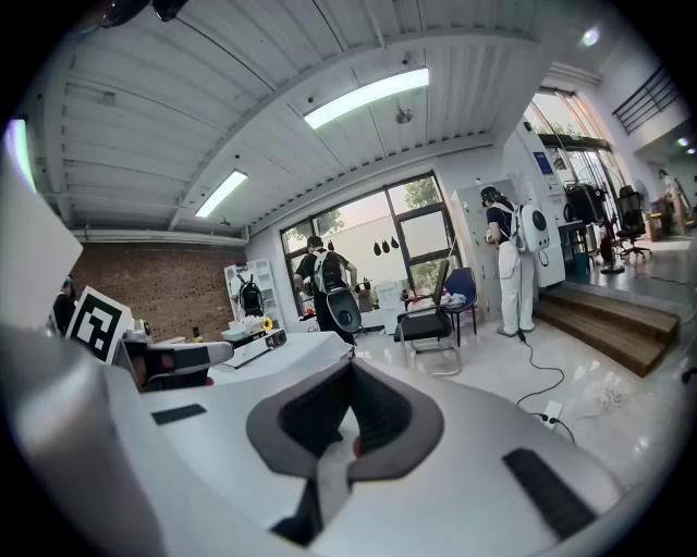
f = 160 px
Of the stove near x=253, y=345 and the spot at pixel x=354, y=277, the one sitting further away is the spot at pixel x=354, y=277.
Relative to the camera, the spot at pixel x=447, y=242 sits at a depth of 8.8 ft.
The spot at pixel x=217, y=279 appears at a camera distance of 10.4 ft.
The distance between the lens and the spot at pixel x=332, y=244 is 11.4 ft.
